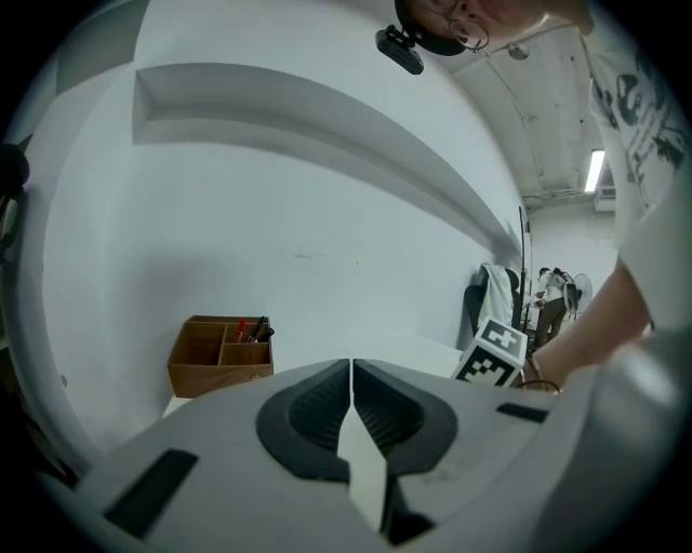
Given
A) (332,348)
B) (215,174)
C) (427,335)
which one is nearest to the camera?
(215,174)

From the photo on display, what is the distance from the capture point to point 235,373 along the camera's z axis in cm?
23.1

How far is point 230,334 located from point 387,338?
527 mm

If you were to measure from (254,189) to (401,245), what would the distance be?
0.529 m

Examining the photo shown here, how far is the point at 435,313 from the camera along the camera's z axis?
75.3 cm

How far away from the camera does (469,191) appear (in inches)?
25.79

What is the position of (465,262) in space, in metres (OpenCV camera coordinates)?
(0.747, -0.082, 0.900)

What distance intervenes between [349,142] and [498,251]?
5.984 ft

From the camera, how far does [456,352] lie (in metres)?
0.506

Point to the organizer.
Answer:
(220, 351)

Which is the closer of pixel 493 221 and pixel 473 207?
pixel 473 207

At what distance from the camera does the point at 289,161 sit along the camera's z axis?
0.398 metres

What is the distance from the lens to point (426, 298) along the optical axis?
2.322 ft

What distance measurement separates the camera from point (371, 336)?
1.855 feet

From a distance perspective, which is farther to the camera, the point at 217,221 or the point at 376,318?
the point at 376,318

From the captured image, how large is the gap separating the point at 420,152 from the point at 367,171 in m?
0.218

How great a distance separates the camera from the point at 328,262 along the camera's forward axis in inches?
18.67

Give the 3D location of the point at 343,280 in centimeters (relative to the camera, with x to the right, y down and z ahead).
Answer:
(-1.3, 1.3, 50.0)
